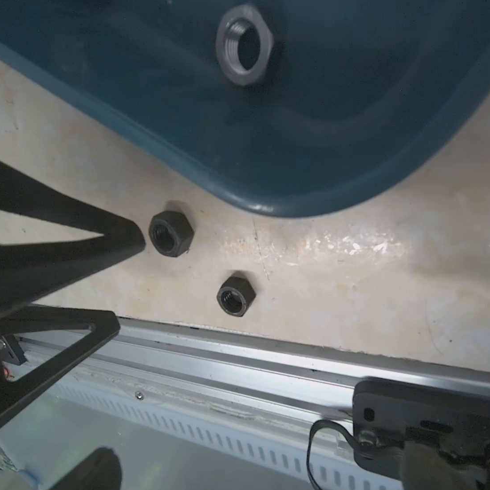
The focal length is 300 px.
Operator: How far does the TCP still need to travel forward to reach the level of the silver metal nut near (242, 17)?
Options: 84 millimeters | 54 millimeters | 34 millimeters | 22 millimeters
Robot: 84 millimeters
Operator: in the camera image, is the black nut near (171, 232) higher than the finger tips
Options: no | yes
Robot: yes
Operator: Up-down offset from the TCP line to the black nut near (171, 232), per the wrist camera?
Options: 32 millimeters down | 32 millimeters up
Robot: 32 millimeters up
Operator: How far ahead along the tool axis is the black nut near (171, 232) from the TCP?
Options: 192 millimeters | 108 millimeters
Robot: 108 millimeters
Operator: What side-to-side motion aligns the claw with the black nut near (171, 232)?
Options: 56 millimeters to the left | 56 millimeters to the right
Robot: 56 millimeters to the left
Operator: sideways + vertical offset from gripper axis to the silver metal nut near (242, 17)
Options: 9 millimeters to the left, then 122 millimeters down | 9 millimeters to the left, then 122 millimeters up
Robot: 9 millimeters to the left, then 122 millimeters up
